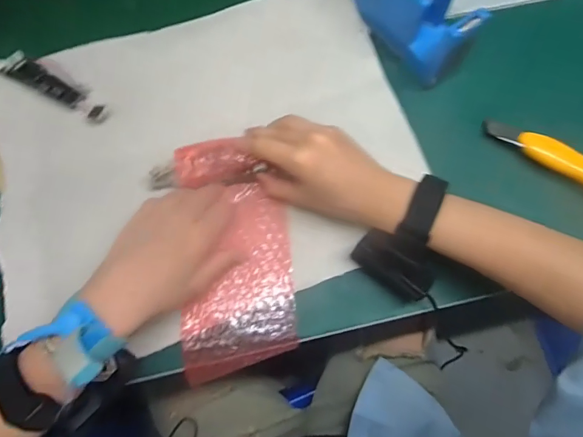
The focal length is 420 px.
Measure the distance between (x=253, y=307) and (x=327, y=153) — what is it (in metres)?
0.146

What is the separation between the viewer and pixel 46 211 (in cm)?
38.8

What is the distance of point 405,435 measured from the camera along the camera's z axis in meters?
0.489

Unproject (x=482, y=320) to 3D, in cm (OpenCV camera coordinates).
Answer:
(50.5, 27.0, 108.6)

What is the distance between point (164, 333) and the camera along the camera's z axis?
370 millimetres

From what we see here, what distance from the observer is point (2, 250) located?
37.5 cm

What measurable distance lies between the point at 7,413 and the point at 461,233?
0.338 m

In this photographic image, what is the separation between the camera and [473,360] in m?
1.092

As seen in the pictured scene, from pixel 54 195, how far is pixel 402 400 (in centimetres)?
45.9

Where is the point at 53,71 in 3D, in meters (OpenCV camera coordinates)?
(-0.243, -0.150, 0.435)

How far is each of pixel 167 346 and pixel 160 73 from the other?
27.4 centimetres

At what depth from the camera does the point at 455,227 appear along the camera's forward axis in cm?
32.3

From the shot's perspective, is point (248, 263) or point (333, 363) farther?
point (333, 363)

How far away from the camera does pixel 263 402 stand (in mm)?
610

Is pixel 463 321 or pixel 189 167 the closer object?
pixel 189 167

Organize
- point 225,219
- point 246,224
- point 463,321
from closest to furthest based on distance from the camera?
point 225,219 < point 246,224 < point 463,321

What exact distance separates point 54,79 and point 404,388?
54.2cm

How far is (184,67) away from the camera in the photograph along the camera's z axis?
441 millimetres

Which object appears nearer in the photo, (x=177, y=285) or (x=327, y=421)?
(x=177, y=285)

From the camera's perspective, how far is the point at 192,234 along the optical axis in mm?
320

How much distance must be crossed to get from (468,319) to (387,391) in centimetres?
66.4

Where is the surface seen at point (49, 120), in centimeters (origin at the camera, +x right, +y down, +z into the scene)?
(-23.6, -9.6, 41.5)

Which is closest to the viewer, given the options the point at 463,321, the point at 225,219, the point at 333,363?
the point at 225,219
